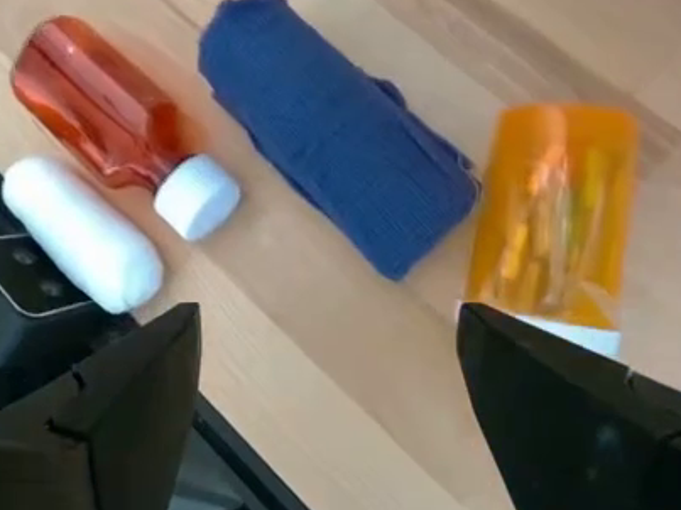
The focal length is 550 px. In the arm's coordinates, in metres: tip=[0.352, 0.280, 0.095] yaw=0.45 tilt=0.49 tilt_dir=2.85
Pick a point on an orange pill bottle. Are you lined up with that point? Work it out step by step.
Orange pill bottle: pixel (550, 220)
Going straight down, the gripper lands at: (395, 277)
Error right in the image: about 0.046 m
Error up in the image: about 0.020 m
Image right, in the arm's axes = (cos(yaw), sin(yaw)) = (cos(0.45), sin(0.45)) = (0.900, 0.435)
Image up, in the arm's axes = (-sin(yaw), cos(yaw)) = (-0.435, 0.900)
Move = error right * image right + error up * image up = 0.046 * (0.900, 0.435) + 0.020 * (-0.435, 0.900) = (0.033, 0.038) m
Target = tip + move = (0.352, 0.280) + (0.033, 0.038) = (0.385, 0.318) m
Distance to move = sqrt(0.033^2 + 0.038^2) = 0.050 m
Lined up (within 0.02 m)? 0.050 >= 0.02, so no
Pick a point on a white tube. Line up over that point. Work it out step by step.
White tube: pixel (83, 235)
Going straight down, the gripper lands at: (395, 277)
Error right in the image: about -0.124 m
Error up in the image: about 0.013 m
Image right, in the arm's axes = (cos(yaw), sin(yaw)) = (cos(0.45), sin(0.45)) = (0.900, 0.435)
Image up, in the arm's axes = (-sin(yaw), cos(yaw)) = (-0.435, 0.900)
Move = error right * image right + error up * image up = -0.124 * (0.900, 0.435) + 0.013 * (-0.435, 0.900) = (-0.117, -0.042) m
Target = tip + move = (0.352, 0.280) + (-0.117, -0.042) = (0.235, 0.238) m
Distance to move = sqrt((-0.117)^2 + (-0.042)^2) = 0.124 m
Lined up before moving (within 0.02 m)? 0.124 >= 0.02, so no
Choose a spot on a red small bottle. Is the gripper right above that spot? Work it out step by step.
Red small bottle: pixel (97, 102)
Going straight down, the gripper lands at: (395, 277)
Error right in the image: about -0.122 m
Error up in the image: about 0.068 m
Image right, in the arm's axes = (cos(yaw), sin(yaw)) = (cos(0.45), sin(0.45)) = (0.900, 0.435)
Image up, in the arm's axes = (-sin(yaw), cos(yaw)) = (-0.435, 0.900)
Move = error right * image right + error up * image up = -0.122 * (0.900, 0.435) + 0.068 * (-0.435, 0.900) = (-0.139, 0.008) m
Target = tip + move = (0.352, 0.280) + (-0.139, 0.008) = (0.213, 0.288) m
Distance to move = sqrt((-0.139)^2 + 0.008^2) = 0.139 m
Lined up (within 0.02 m)? 0.139 >= 0.02, so no
